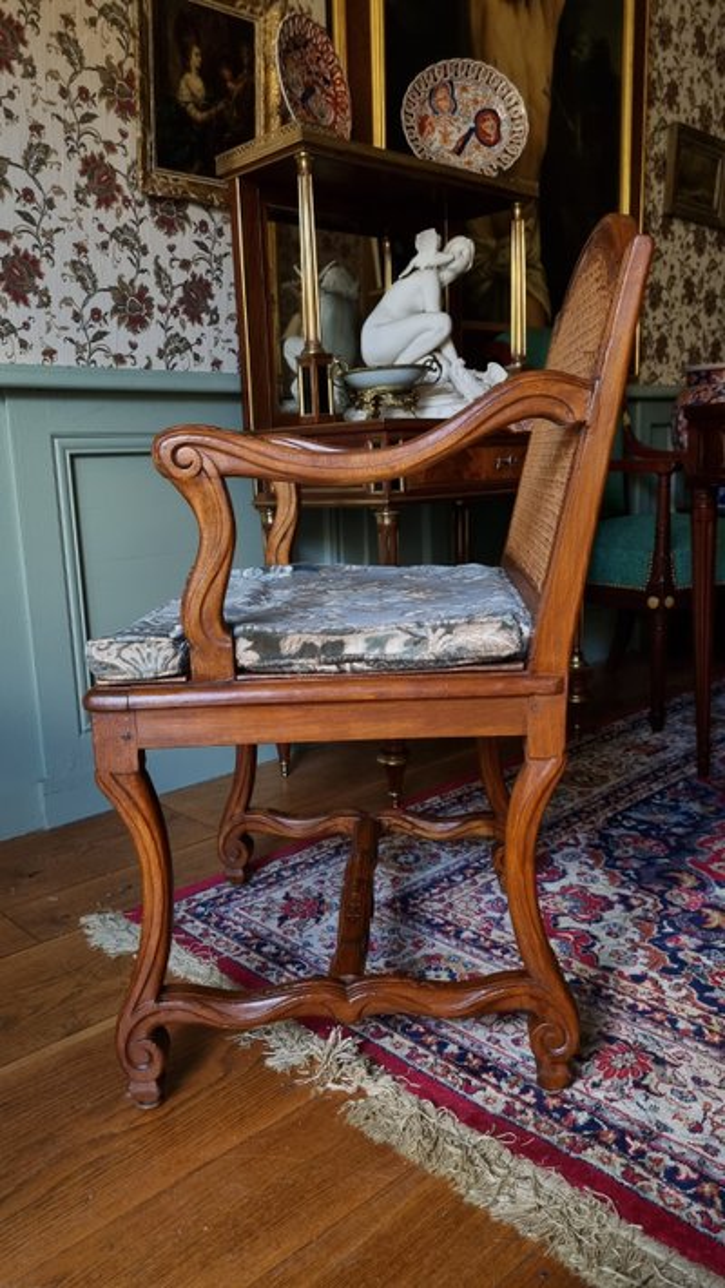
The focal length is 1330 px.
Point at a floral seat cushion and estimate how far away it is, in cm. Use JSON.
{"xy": [338, 622], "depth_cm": 145.9}
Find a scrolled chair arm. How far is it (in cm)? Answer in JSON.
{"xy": [318, 466], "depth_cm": 139.4}
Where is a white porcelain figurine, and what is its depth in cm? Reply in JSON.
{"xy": [426, 326], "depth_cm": 238.0}
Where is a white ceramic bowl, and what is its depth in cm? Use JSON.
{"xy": [383, 377], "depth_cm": 228.1}
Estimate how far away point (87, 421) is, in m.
2.276
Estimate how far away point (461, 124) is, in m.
2.642
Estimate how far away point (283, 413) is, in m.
2.446
